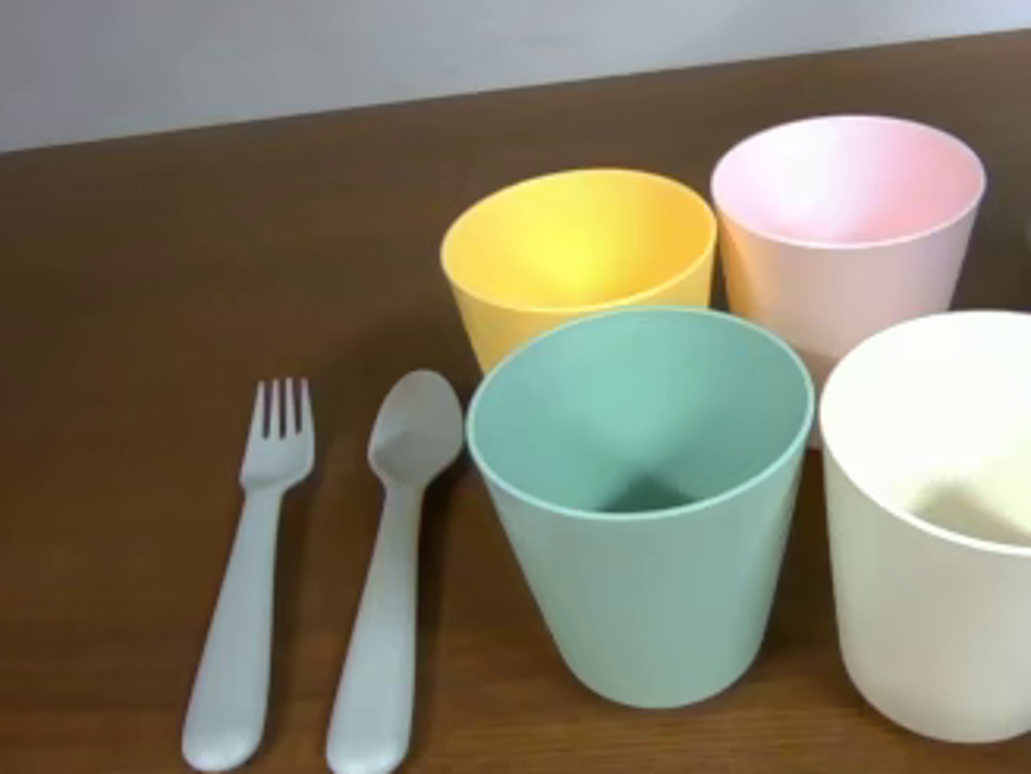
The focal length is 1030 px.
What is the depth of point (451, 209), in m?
0.485
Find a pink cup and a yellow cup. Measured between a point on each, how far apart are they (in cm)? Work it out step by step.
Pink cup: pixel (847, 193), depth ≈ 32.2 cm
Yellow cup: pixel (589, 240), depth ≈ 31.9 cm
Gap in the image plane ≈ 8.3 cm
Depth gap = 32.2 − 31.9 = 0.3 cm
Total distance = √(gap in the image plane² + depth gap²) = √(8.3² + 0.3²) = 8.3 cm
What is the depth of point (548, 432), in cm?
26.4
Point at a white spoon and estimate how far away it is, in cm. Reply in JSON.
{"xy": [422, 429], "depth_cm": 35.8}
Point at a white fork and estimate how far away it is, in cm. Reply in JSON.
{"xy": [224, 706], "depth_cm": 28.5}
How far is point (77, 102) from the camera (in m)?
0.590
